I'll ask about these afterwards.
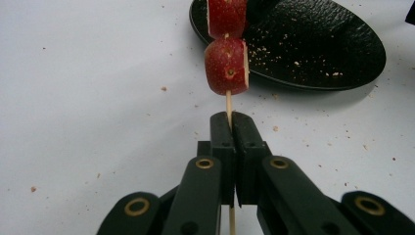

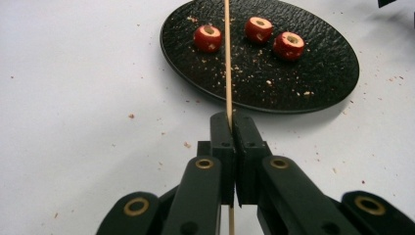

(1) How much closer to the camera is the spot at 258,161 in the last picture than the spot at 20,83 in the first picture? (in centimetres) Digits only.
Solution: 9.3
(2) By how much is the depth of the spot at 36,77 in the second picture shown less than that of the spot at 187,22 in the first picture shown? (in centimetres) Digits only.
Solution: 5.1
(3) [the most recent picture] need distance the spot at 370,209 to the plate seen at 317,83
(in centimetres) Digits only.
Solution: 16.9
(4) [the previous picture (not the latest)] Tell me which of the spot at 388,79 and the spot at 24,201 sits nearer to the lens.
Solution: spot at 24,201
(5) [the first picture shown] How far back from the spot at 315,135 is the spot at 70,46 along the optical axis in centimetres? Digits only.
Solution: 3.4
